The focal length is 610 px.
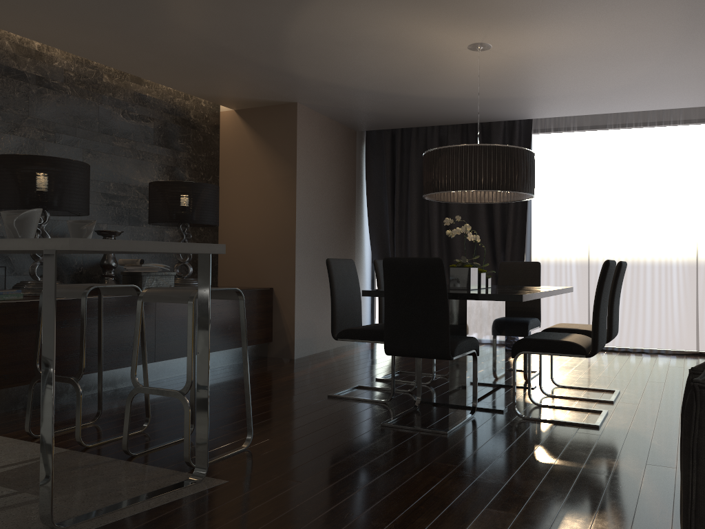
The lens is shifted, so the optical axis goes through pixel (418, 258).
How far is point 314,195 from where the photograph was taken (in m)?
6.23

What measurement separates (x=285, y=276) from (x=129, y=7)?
2.83 m

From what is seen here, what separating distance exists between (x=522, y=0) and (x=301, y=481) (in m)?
2.91

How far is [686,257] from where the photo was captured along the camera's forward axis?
639 cm

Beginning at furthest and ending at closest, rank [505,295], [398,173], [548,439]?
1. [398,173]
2. [505,295]
3. [548,439]

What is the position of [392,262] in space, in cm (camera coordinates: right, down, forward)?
(-15, 2, 339)

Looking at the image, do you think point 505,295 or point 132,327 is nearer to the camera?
point 505,295

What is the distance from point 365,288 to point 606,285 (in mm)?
4260

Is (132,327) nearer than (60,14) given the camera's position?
No

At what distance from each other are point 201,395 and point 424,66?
321cm

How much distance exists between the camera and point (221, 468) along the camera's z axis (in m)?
2.72

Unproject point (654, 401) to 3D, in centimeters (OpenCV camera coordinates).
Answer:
(162, 98, 418)

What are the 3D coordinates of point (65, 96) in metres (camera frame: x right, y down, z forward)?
(-2.77, -1.27, 4.74)

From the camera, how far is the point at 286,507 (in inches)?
89.9

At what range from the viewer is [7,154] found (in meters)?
3.95

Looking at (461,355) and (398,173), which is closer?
(461,355)

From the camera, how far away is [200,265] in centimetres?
259

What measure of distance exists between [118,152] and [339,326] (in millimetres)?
2610

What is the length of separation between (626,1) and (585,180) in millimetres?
3253

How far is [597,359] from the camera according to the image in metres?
6.07

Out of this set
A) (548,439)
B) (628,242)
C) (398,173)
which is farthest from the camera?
(398,173)

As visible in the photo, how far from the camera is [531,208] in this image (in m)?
6.94

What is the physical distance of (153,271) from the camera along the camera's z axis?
4912mm
